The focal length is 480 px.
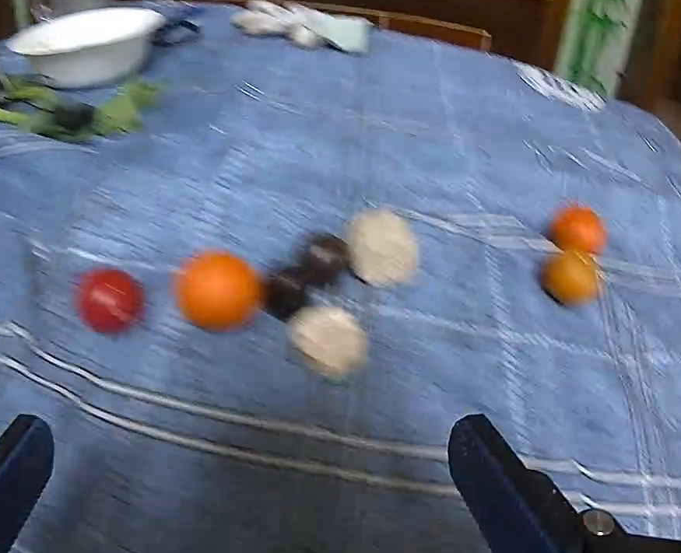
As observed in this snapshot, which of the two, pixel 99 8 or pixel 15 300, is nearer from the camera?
pixel 15 300

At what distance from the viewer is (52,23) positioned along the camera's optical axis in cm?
39.2

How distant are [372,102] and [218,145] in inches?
6.31

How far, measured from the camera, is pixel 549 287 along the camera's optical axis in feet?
0.822

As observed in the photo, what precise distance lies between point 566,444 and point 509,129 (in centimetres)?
30.2

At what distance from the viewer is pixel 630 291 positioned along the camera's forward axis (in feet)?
0.866

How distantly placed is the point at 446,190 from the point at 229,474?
0.728 ft

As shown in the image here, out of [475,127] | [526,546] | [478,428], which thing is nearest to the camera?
[526,546]

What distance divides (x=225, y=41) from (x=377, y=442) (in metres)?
0.481

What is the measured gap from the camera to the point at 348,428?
18.0 cm

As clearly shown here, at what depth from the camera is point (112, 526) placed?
0.134 m

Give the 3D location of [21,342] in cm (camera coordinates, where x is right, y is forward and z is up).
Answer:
(-14.2, 18.0, -3.0)

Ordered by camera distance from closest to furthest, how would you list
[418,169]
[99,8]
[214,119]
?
[418,169] → [214,119] → [99,8]

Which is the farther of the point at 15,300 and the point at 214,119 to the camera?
the point at 214,119

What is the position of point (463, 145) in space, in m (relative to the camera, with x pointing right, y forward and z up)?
(0.100, 0.363, 0.103)

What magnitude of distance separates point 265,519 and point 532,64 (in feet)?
3.107

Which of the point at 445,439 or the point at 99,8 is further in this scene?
the point at 99,8

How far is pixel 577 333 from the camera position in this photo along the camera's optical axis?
23.4 centimetres

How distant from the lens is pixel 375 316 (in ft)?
0.736

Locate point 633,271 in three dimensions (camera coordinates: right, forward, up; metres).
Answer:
(0.199, 0.280, 0.004)

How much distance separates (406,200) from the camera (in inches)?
11.58

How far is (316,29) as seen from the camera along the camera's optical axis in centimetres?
49.9

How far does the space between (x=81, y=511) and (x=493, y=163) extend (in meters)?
0.330
